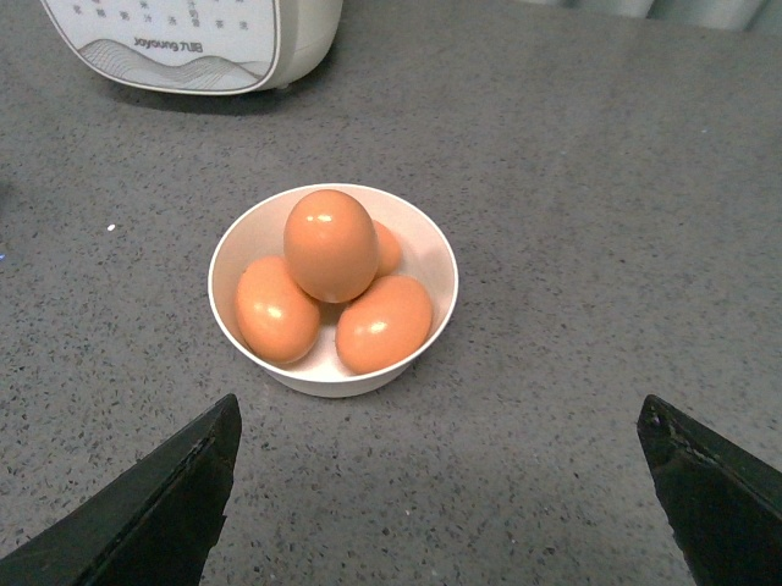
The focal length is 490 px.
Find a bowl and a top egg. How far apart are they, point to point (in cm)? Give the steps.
Bowl: at (246, 235), depth ≈ 24.9 cm
Top egg: at (330, 237), depth ≈ 20.4 cm
Offset in the image plane ≈ 4.9 cm
Depth offset = 24.9 - 20.4 = 4.5 cm
Straight-line distance = sqrt(offset in the image plane^2 + depth offset^2) = sqrt(4.9^2 + 4.5^2) = 6.7 cm
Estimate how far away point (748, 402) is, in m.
0.261
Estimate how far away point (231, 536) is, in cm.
20.7
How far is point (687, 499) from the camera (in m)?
0.086
